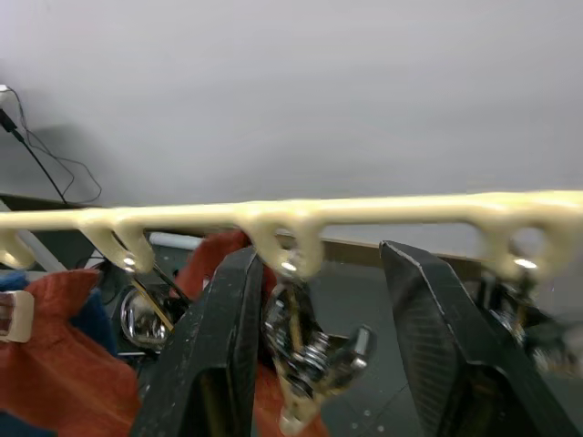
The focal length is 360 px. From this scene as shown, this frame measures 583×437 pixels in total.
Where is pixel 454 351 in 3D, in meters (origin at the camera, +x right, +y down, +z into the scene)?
(0.028, 0.024, 0.062)

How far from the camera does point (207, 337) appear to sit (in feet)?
0.207

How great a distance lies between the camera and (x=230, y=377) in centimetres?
6.0

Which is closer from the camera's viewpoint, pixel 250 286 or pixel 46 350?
pixel 250 286

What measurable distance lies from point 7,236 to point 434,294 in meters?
0.169

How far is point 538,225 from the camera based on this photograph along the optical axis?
7.4cm

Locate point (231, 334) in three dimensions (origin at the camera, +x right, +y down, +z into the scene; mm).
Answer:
(-11, 21, 64)

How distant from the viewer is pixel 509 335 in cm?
6.2

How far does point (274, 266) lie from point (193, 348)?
3.2cm

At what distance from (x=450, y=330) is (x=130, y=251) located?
0.089 meters

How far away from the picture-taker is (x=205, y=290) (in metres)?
0.075

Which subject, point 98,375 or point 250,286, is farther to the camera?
point 98,375

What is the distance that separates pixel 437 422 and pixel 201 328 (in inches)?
1.94

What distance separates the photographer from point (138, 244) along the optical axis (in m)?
0.104

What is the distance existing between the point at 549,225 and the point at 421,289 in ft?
0.099

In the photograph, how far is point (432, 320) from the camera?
70mm

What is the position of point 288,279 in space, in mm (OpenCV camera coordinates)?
(-1, 16, 92)

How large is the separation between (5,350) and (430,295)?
0.184m

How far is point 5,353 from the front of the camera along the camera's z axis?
0.157 m

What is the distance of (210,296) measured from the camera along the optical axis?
2.85 inches
